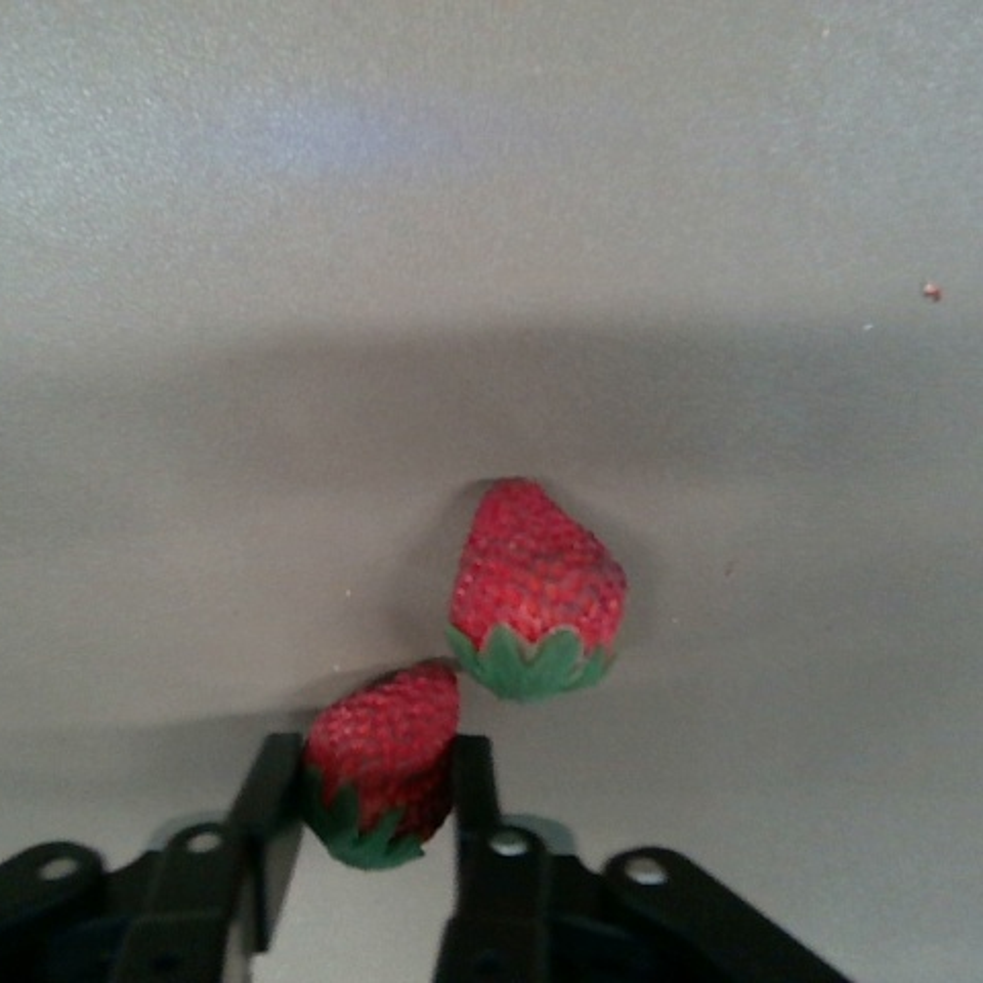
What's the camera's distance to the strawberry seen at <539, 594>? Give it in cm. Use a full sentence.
From where the picture was taken, the strawberry seen at <539, 594> is about 13.2 centimeters away.
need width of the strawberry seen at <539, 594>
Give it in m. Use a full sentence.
The real width of the strawberry seen at <539, 594> is roughly 0.029 meters.
